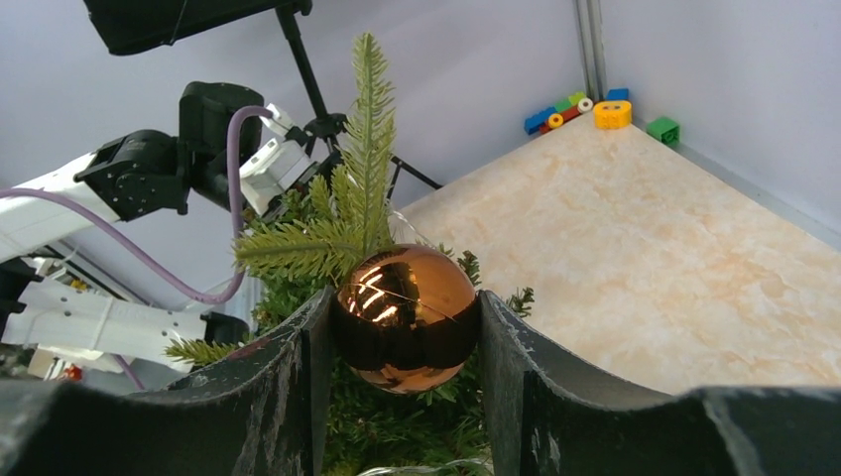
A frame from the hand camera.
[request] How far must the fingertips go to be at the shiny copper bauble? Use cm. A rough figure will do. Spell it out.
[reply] three centimetres
